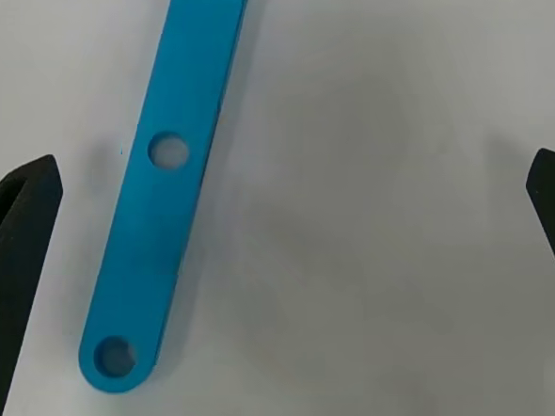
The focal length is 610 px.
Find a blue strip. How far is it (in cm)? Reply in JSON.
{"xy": [161, 190], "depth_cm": 15.1}
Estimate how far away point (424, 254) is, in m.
0.156
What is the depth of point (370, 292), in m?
0.154
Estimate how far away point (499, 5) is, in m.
0.166
